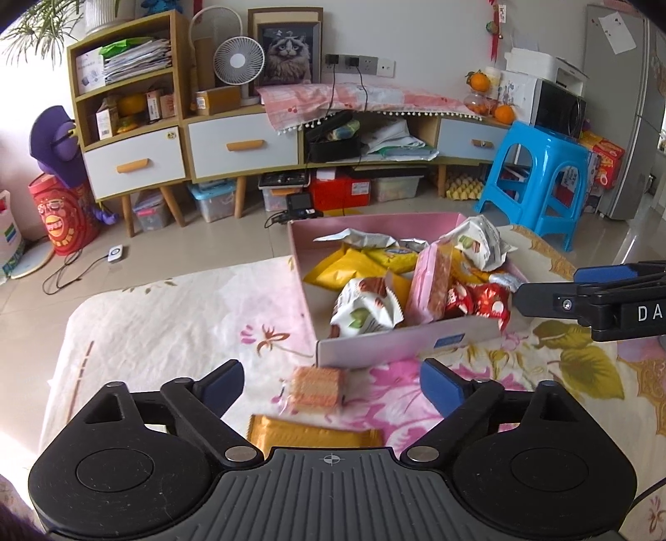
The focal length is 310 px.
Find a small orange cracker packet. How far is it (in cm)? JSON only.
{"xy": [316, 387], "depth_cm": 24.1}
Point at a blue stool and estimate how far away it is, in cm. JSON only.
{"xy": [537, 175], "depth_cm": 88.9}
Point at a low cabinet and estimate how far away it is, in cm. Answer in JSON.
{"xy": [242, 146], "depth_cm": 91.6}
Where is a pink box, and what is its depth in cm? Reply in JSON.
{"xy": [387, 346], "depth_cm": 25.7}
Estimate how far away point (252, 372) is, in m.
0.272
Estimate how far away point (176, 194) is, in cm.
103.3
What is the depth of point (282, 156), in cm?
99.2
